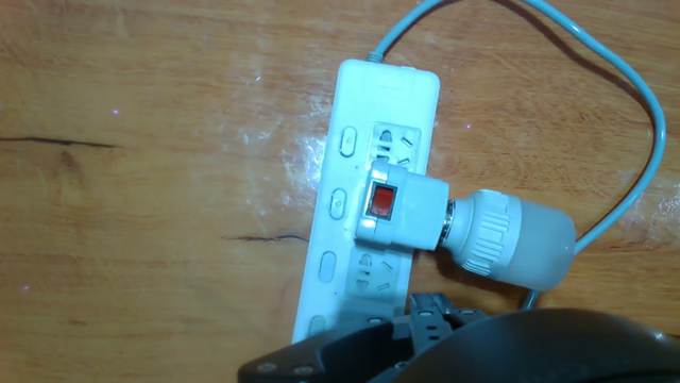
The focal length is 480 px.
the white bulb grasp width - 4.5 centimetres
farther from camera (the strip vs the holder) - the strip
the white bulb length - 6.9 centimetres
